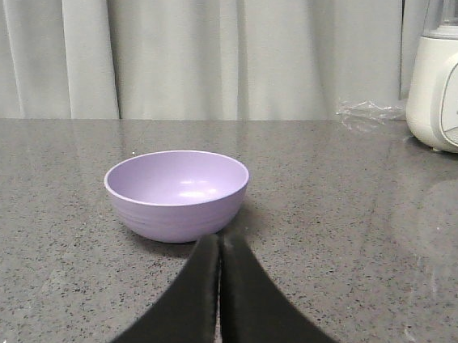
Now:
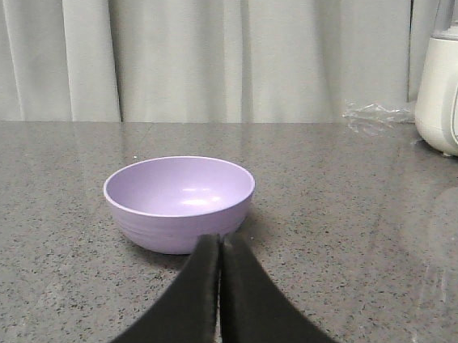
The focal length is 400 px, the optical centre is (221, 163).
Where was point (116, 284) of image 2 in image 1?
[117, 270]
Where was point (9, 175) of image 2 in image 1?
[11, 171]
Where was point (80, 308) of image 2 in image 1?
[83, 292]
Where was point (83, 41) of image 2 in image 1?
[82, 40]
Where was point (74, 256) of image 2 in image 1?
[76, 245]
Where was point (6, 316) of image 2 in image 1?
[13, 300]
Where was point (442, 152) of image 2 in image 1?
[431, 147]
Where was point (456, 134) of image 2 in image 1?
[445, 130]
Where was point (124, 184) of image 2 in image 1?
[123, 176]
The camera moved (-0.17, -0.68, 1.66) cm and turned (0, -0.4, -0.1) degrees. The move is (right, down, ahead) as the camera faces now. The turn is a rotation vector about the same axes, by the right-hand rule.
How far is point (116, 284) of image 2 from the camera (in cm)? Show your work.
In image 1: (117, 270)
Lens distortion: small
With the camera's turn undone = (117, 270) rotated by (0, 0.4, 0.1) degrees = (120, 270)
Shift in y = 270 − 284 = -14 px
Pixels from centre = 270 − 163 = 107 px
Depth = (focal length × move down − pixels from centre × move ahead) / shift = (400 × (-0.68) − 107 × 1.66) / (-14) = (-272 − 177.62) / (-14) = -449.62 / (-14) = 32.1 cm
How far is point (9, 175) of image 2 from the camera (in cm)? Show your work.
In image 1: (11, 171)
Lens distortion: small
With the camera's turn undone = (11, 171) rotated by (0, 0.4, 0.1) degrees = (15, 171)
Shift in x = 15 − 9 = 6 px, too small to triangulate
Depth by eye ≈ 52.6 cm
